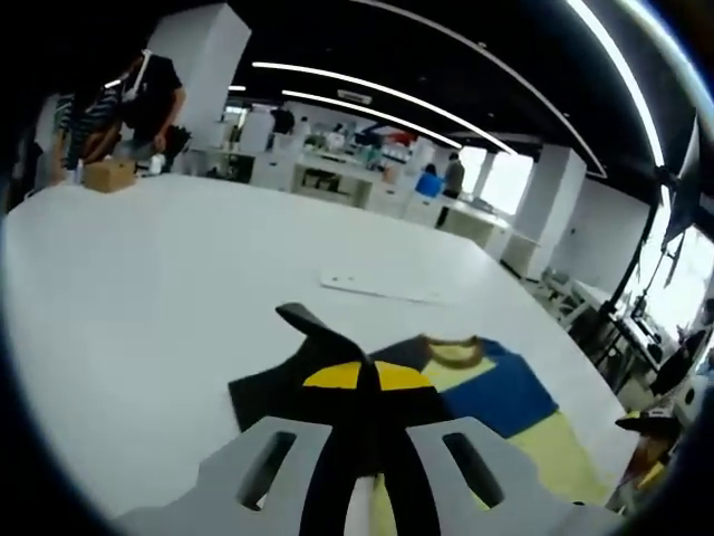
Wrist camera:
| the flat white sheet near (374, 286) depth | 46.5 centimeters. |
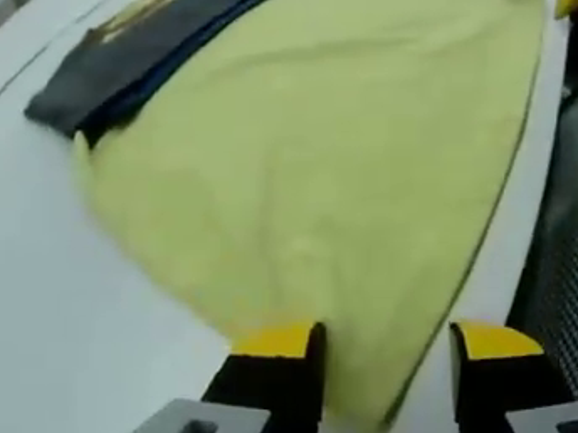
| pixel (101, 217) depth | 18.5 centimeters. |
